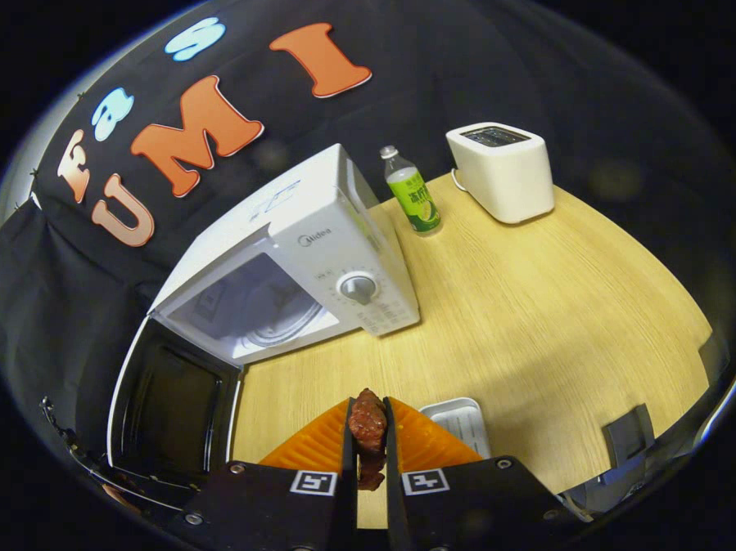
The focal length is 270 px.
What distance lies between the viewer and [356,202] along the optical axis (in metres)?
0.290

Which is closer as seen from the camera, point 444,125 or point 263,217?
point 263,217

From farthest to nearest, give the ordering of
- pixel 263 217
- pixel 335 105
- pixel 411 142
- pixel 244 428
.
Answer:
pixel 411 142 > pixel 335 105 > pixel 244 428 > pixel 263 217

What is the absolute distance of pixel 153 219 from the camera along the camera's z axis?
1.875 ft

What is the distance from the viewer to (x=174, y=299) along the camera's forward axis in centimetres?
32.4

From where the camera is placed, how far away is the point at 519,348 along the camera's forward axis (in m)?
0.263

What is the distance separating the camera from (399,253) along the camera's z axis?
0.412 m

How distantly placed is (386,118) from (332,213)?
484mm

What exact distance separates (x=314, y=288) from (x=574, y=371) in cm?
32.4

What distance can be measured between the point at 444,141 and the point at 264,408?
0.792 m

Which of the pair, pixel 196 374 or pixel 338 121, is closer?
pixel 196 374

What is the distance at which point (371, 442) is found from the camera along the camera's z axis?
9.1cm

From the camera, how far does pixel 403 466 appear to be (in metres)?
0.068

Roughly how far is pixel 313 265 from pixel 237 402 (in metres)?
0.378

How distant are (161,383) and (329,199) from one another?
1.391 feet

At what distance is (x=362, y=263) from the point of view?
27.6 cm

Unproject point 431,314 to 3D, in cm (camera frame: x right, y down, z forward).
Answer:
(9.2, 6.4, 37.0)

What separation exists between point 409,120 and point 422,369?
62.0cm

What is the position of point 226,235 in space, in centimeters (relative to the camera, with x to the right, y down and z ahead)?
(-20.7, -6.9, 33.9)

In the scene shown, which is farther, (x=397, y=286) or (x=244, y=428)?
(x=244, y=428)

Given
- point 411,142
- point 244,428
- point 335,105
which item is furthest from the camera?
point 411,142

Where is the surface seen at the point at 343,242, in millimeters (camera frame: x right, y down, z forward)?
(-24, -37, 254)

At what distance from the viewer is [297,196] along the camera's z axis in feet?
0.885
